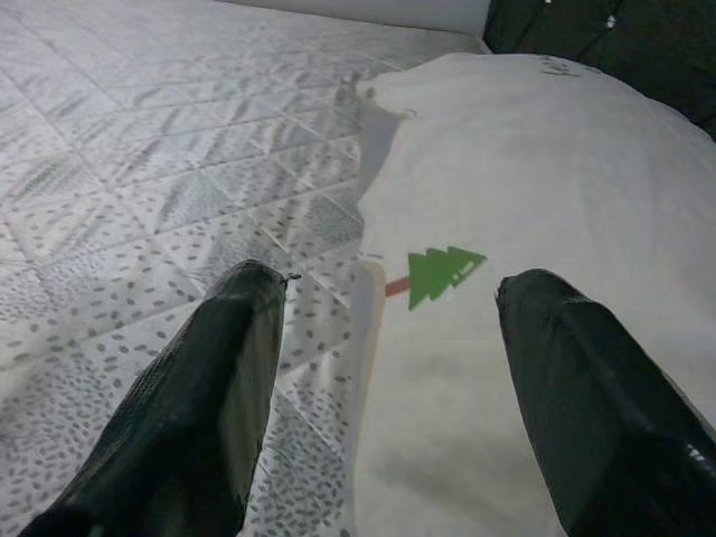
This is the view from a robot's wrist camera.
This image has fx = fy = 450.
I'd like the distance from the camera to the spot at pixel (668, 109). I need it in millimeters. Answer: Around 371 millimeters
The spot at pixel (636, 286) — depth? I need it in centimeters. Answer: Around 20 centimeters
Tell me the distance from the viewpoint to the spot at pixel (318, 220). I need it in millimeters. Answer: Around 487 millimeters
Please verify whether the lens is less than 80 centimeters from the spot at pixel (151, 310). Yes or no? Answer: Yes
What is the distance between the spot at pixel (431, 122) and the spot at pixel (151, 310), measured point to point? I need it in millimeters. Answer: Around 270 millimeters
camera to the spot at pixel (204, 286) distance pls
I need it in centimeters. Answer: Around 39 centimeters
